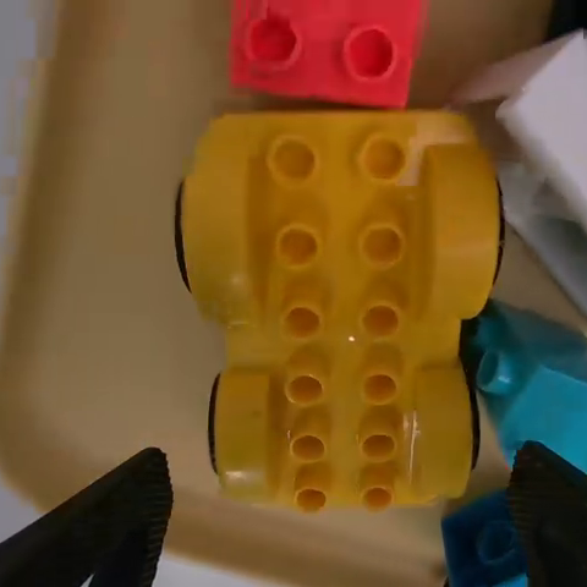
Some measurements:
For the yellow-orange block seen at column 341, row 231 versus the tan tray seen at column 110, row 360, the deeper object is the tan tray.
